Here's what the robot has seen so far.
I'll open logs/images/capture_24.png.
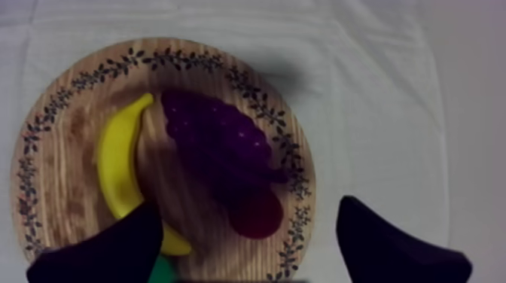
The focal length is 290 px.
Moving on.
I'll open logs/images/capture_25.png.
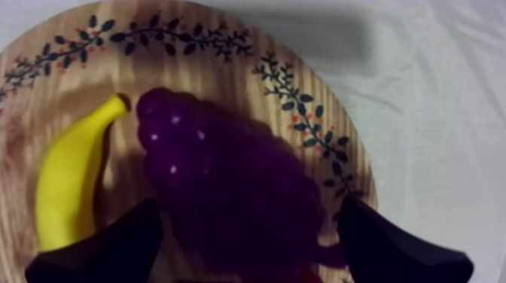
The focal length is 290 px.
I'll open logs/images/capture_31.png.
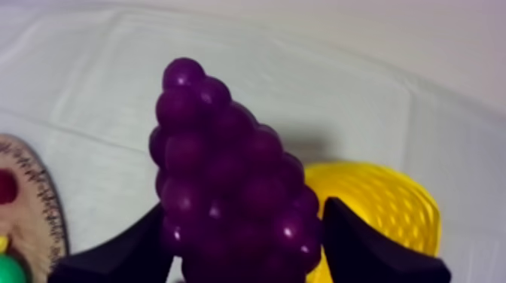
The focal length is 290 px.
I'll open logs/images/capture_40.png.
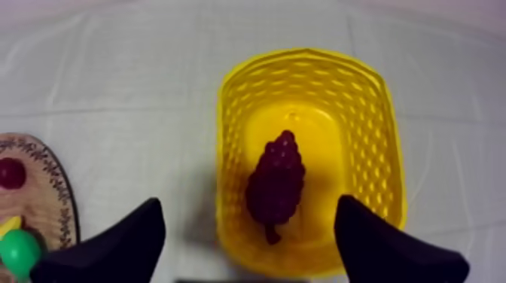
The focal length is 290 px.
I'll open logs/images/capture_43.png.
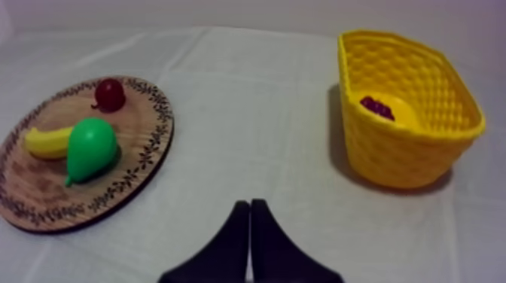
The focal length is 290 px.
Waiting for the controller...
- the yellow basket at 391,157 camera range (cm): 27.9
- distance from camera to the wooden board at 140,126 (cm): 37.6
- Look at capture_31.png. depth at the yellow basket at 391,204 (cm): 26.5
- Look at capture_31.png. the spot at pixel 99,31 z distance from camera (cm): 34.2
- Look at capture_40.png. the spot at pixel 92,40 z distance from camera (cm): 39.0
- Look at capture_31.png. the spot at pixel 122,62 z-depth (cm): 33.5
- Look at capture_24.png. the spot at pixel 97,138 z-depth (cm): 23.9
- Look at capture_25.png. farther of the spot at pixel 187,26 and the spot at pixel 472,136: spot at pixel 472,136
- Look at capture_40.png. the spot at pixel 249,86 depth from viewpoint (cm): 31.2
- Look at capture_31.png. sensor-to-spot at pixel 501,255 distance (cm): 32.7
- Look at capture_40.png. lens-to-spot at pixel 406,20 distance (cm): 43.4
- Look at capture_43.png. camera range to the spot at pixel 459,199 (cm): 31.2
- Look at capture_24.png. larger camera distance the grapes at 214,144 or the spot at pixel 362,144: spot at pixel 362,144
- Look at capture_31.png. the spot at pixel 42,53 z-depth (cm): 32.6
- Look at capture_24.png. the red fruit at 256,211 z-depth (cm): 24.7
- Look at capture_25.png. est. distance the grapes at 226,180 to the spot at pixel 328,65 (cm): 9.4
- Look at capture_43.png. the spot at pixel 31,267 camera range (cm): 22.1
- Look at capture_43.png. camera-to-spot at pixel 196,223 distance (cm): 28.5
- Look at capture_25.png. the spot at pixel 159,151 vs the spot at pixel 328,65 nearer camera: spot at pixel 159,151
